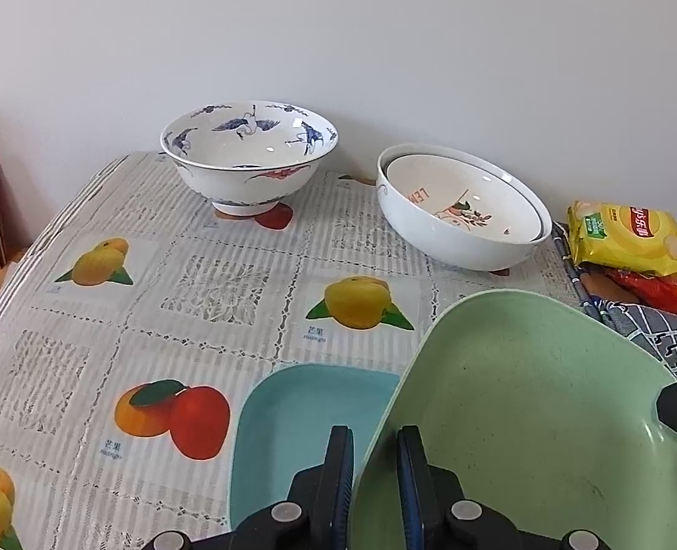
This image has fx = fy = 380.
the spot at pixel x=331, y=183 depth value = 46.8 cm
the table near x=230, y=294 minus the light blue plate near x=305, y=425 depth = 8.7 cm
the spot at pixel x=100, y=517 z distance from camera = 16.6 cm
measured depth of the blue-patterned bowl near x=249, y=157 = 44.0 cm
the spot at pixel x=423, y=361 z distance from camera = 12.8 cm
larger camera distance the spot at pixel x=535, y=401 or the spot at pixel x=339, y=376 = The spot at pixel x=339, y=376
